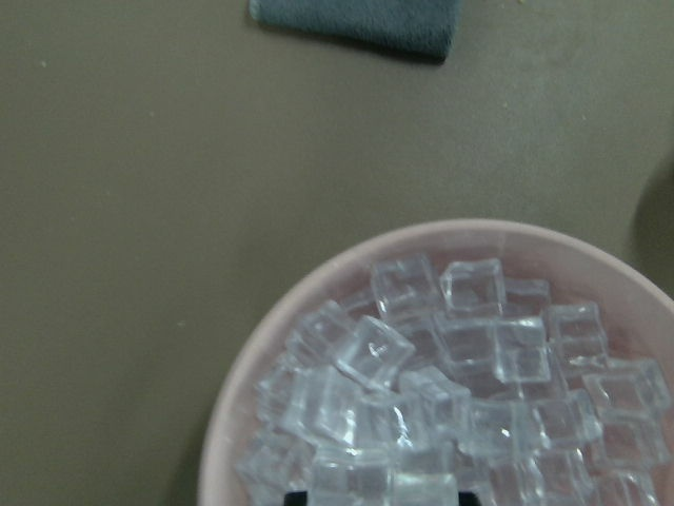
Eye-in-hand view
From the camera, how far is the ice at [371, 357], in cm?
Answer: 20 cm
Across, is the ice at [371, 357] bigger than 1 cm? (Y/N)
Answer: Y
